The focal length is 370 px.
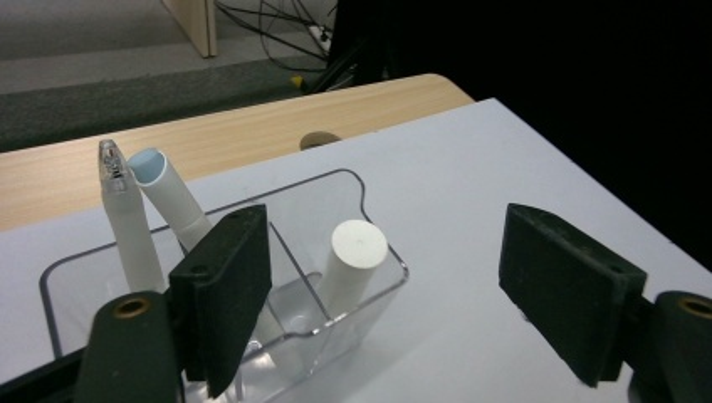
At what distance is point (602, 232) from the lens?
1.147 feet

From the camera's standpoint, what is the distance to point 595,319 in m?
0.069

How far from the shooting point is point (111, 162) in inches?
4.42

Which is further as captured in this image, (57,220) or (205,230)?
(57,220)

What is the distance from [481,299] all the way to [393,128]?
19.7 centimetres

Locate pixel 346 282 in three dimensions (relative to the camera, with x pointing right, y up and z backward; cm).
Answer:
(-0.4, -3.8, -17.1)

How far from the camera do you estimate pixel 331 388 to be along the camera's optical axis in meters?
0.211

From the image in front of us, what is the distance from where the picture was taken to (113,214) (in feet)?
0.384

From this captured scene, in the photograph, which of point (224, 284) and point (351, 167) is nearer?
point (224, 284)

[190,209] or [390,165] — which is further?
[390,165]

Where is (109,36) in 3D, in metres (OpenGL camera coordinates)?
(-1.042, 0.704, -1.532)

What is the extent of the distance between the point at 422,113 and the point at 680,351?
0.426 meters

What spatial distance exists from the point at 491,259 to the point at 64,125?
1.404 metres

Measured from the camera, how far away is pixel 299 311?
23.7 centimetres

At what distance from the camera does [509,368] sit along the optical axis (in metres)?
0.242

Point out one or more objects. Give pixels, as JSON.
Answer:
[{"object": "clear organizer", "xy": [375, 281]}]

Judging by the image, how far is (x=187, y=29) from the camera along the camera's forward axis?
1.608 metres

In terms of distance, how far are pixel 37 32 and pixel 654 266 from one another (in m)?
2.033
